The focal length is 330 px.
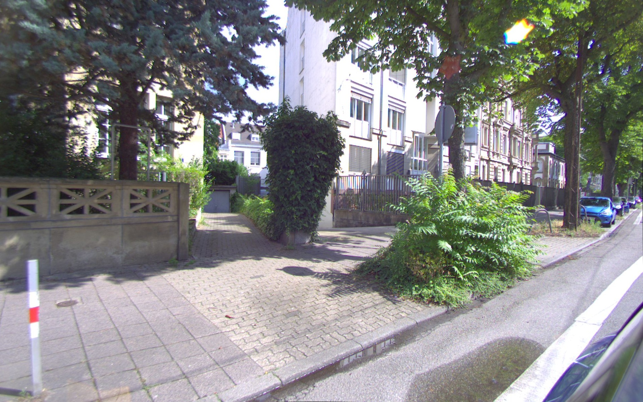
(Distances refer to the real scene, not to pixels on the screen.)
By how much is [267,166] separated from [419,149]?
19.7 meters

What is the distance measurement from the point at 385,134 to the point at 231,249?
15913 millimetres

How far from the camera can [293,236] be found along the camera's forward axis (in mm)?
8020

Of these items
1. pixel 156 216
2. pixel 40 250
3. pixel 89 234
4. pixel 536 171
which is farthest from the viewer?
pixel 536 171

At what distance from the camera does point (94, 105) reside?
761 centimetres

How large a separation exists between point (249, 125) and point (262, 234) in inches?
139

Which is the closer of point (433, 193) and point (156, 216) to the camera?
point (433, 193)

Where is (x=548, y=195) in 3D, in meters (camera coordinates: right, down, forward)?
(19.41, -0.11, 27.94)

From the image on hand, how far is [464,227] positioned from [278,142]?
4.35 metres

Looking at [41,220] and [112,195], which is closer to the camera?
[41,220]

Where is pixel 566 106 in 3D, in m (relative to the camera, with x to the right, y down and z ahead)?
(9.99, -3.52, 13.34)

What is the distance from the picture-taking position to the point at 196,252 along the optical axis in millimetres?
6954

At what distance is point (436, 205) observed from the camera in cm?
525

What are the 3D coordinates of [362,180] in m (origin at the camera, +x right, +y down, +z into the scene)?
(2.23, -0.79, 16.48)

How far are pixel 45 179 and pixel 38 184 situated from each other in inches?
4.7

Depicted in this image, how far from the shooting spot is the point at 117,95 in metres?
4.05

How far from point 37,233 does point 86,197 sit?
0.77m

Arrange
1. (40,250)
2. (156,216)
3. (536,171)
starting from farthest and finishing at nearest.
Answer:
(536,171) → (156,216) → (40,250)

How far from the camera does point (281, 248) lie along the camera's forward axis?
298 inches

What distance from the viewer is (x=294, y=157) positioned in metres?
7.51

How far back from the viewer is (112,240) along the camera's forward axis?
541cm

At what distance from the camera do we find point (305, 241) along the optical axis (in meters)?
8.25

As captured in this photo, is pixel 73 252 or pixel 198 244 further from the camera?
pixel 198 244
